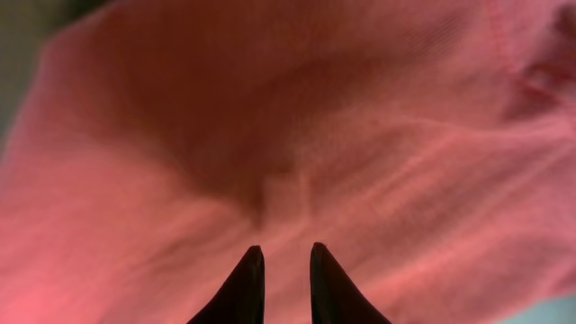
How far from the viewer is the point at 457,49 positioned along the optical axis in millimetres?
94

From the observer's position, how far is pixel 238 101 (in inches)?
3.98

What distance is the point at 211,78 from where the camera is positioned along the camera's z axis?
96 millimetres

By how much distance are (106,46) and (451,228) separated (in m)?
0.144

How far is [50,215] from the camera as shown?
0.122 meters

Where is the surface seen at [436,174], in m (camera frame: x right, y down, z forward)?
(0.057, 0.005, 0.110)

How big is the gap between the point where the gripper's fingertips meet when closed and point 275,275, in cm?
4.1

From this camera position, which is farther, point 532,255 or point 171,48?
point 532,255

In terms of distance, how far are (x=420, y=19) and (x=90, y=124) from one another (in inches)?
4.63

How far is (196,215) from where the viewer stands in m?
0.123

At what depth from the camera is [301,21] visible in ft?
0.297

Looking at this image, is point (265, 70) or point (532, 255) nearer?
point (265, 70)

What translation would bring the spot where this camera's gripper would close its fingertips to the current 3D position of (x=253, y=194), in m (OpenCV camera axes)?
(-0.013, -0.021, 0.024)

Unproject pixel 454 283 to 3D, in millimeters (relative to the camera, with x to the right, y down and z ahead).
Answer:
(77, 56, 132)

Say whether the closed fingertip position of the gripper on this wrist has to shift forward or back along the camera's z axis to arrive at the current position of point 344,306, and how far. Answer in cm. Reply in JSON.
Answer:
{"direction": "back", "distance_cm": 3.7}

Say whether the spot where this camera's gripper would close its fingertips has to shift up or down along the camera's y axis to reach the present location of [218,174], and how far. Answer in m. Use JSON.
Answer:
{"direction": "up", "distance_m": 0.030}

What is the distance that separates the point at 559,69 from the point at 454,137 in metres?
0.037

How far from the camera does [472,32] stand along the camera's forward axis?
0.300ft

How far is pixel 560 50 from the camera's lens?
0.093 m

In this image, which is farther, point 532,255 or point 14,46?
point 532,255

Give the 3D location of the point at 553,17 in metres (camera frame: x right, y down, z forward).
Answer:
(0.082, -0.044, 0.089)

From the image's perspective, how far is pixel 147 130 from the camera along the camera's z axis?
0.344 feet

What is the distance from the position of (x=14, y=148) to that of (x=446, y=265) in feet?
0.594

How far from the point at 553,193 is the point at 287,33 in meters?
0.115
